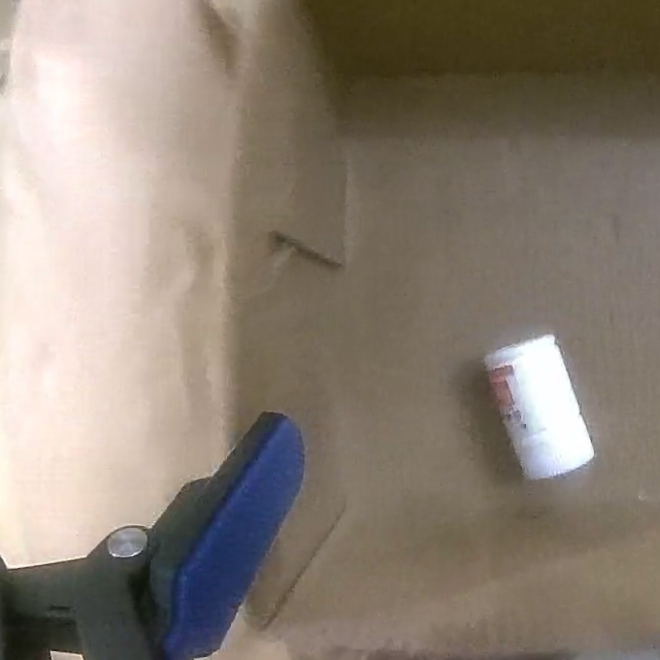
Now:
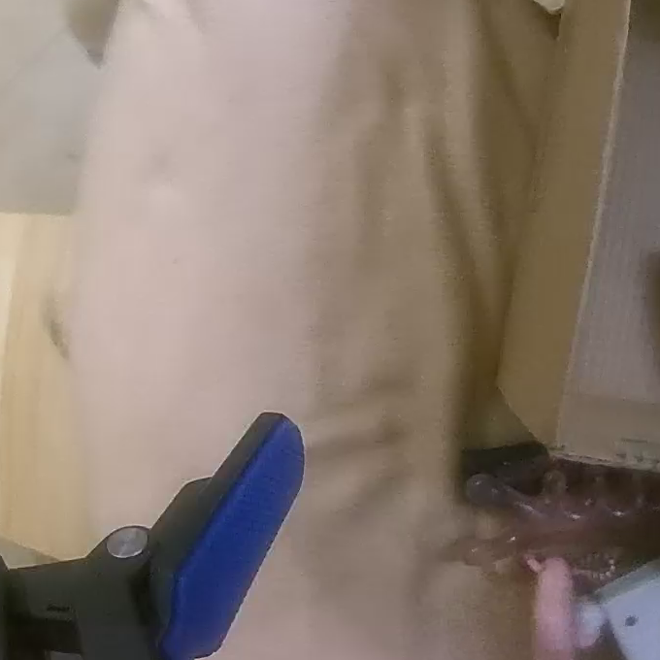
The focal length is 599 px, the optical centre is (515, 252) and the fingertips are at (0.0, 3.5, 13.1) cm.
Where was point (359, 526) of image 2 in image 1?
[248, 651]
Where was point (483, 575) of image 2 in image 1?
out of view
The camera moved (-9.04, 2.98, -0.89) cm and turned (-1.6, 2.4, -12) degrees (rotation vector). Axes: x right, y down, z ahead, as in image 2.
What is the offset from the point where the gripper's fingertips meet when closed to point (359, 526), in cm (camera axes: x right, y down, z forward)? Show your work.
Same point in image 1: (248, 651)
Lens distortion: too large to triangulate
Depth ≈ 19.1 cm
Right of the camera ≈ -5.5 cm
Down from the camera ≈ 9.7 cm
Offset = (right, down, depth) − fingertips = (-5.5, 9.7, 19.1) − (0.0, 3.5, 13.1) = (-5.5, 6.2, 6.0) cm
Between the fingers? no
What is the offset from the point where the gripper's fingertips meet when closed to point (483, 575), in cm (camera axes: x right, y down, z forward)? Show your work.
Same point in image 1: out of view, so can't triangulate
Depth ≈ 19.3 cm
Right of the camera ≈ -1.2 cm
Down from the camera ≈ 11.6 cm
Offset = (right, down, depth) − fingertips = (-1.2, 11.6, 19.3) − (0.0, 3.5, 13.1) = (-1.2, 8.1, 6.2) cm
Between the fingers? no
